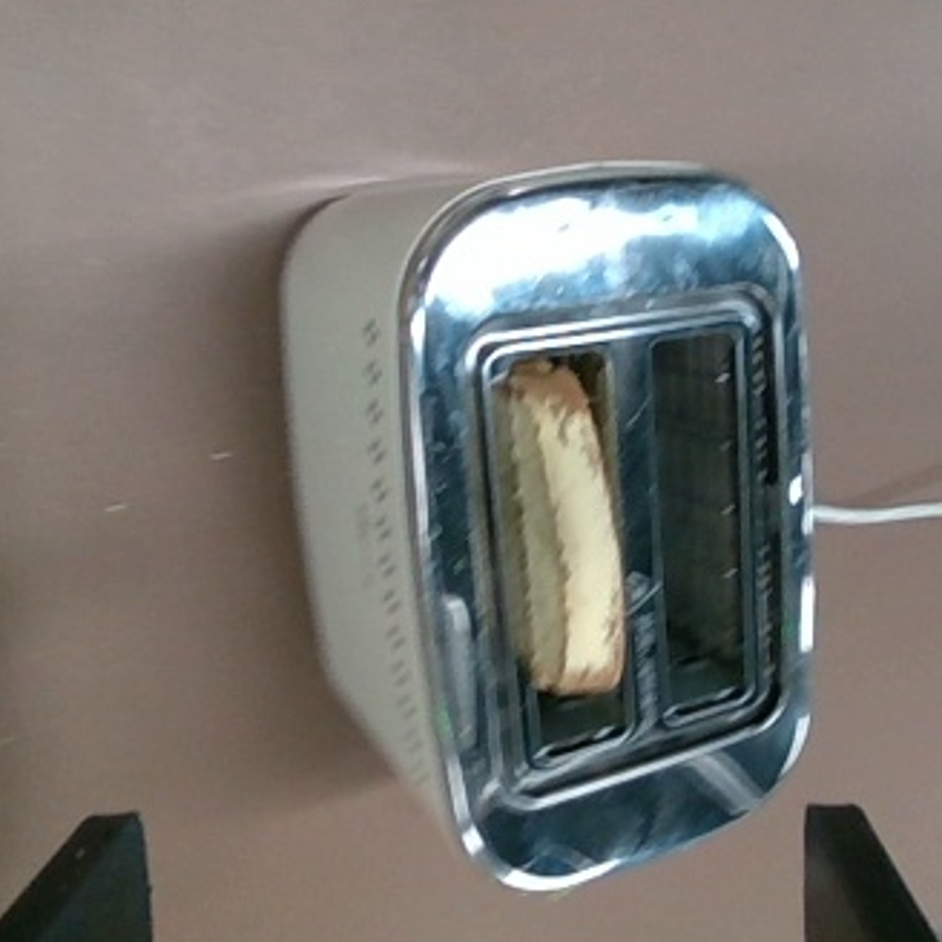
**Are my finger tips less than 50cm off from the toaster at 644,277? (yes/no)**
yes

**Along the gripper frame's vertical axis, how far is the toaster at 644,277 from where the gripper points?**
up: 8.4cm

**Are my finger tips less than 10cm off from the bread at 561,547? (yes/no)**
no

